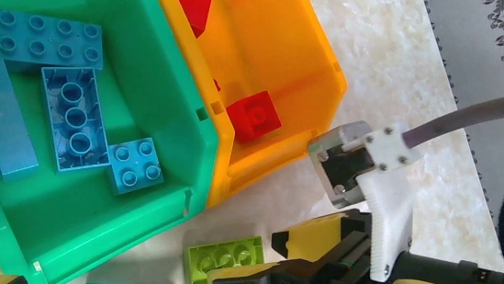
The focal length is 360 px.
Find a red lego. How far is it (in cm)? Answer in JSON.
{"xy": [252, 114], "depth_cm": 28.8}
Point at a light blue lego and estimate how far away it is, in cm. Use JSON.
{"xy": [30, 41], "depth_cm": 21.7}
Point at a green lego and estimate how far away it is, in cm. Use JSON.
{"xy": [244, 252], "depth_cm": 27.7}
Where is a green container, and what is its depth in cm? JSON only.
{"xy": [50, 225], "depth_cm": 22.4}
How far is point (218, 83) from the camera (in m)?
0.296
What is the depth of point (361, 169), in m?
0.175
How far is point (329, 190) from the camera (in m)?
0.190
